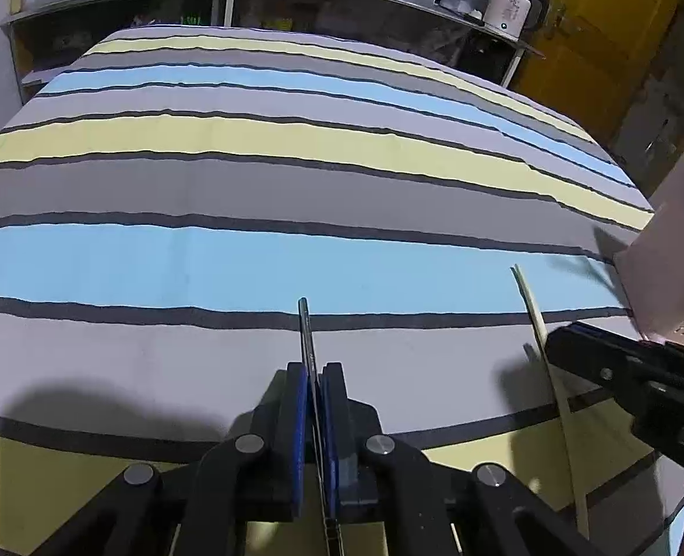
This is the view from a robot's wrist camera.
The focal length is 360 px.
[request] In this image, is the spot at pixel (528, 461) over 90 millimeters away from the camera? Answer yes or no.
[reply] Yes
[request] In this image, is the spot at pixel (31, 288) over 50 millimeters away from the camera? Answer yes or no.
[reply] Yes
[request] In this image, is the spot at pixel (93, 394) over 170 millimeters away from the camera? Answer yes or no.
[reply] No
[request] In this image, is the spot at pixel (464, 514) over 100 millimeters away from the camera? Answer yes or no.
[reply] No
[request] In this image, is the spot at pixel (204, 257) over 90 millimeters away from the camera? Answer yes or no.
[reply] Yes
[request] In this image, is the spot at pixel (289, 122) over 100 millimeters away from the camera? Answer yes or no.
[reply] Yes
